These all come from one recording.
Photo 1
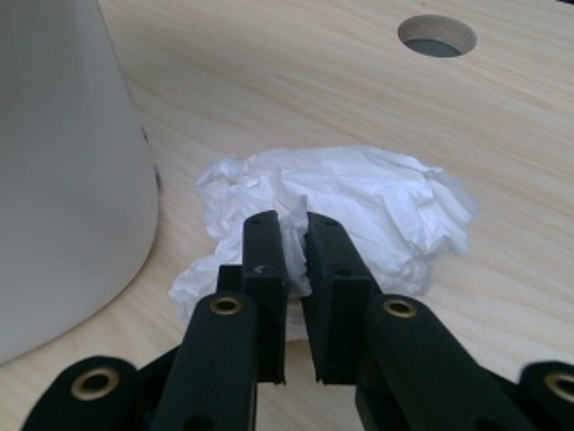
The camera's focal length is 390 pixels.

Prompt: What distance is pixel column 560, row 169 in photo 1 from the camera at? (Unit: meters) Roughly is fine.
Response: 0.20

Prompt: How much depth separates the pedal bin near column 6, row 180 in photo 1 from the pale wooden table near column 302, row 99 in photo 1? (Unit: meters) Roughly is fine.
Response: 0.14

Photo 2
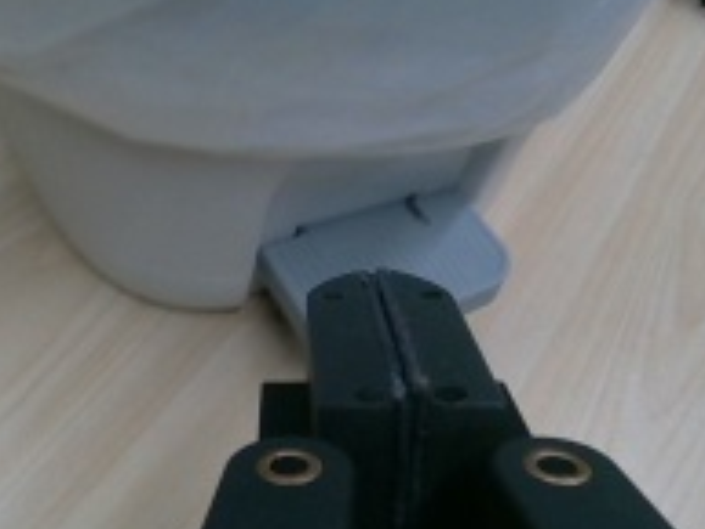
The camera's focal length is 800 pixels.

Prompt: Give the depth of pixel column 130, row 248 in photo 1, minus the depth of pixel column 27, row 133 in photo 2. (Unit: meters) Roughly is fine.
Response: -0.06

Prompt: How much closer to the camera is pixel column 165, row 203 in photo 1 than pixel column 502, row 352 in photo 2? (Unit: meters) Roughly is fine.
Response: 0.07

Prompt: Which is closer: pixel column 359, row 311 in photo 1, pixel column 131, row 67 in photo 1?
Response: pixel column 359, row 311 in photo 1

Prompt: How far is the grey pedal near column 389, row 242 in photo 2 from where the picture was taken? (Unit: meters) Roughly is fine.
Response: 0.23

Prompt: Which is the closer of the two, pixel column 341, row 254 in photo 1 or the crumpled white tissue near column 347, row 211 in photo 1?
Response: pixel column 341, row 254 in photo 1

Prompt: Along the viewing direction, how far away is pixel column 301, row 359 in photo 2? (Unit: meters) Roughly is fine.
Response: 0.24

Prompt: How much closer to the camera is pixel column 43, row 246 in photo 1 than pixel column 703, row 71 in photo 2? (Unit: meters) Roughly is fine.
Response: 0.26

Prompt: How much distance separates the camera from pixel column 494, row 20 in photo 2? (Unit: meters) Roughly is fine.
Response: 0.16

